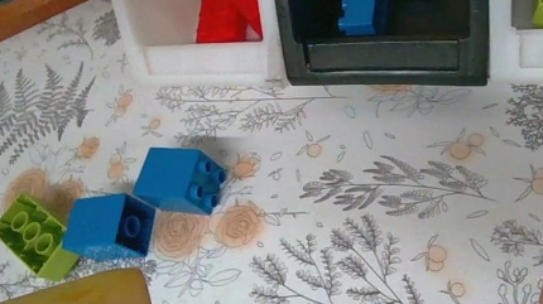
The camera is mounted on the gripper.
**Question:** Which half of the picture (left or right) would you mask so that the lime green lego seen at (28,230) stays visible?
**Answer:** right

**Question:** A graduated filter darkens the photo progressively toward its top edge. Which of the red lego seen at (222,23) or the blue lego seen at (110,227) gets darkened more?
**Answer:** the red lego

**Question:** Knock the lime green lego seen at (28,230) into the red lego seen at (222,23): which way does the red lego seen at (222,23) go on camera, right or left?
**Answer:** right

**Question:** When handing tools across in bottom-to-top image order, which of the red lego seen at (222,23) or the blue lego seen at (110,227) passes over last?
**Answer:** the red lego

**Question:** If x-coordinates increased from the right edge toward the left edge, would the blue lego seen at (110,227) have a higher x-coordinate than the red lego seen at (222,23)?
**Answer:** yes

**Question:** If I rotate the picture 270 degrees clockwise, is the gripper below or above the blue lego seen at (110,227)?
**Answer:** above

